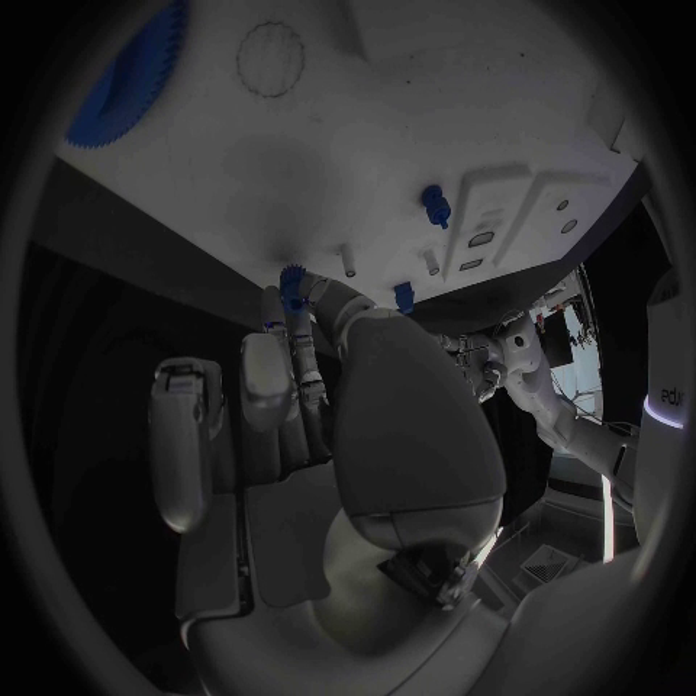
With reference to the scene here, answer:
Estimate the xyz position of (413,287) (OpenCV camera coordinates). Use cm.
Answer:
(8.0, -5.5, 20.9)

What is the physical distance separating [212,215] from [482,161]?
0.153 metres

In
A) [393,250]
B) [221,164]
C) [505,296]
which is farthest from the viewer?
[505,296]

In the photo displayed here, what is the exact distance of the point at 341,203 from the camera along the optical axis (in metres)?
0.099

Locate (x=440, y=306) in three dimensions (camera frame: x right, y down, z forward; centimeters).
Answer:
(15.5, -5.3, 28.7)

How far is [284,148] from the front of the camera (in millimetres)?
65

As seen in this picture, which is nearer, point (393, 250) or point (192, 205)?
point (192, 205)

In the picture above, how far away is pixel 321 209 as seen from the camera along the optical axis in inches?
3.93

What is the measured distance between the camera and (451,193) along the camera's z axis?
9.8 centimetres

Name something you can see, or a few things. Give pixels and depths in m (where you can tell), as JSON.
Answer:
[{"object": "board", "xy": [290, 161], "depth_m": 0.071}, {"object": "blue gear", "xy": [123, 80]}]

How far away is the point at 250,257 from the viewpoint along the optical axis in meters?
0.118

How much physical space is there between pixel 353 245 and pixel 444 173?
73mm

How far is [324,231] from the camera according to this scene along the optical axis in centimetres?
11.5

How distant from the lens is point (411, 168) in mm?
83

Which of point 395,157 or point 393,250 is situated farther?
point 393,250

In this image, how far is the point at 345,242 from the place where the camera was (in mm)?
129

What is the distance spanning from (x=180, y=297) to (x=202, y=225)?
0.273 ft

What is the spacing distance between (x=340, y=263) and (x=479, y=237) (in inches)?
4.61
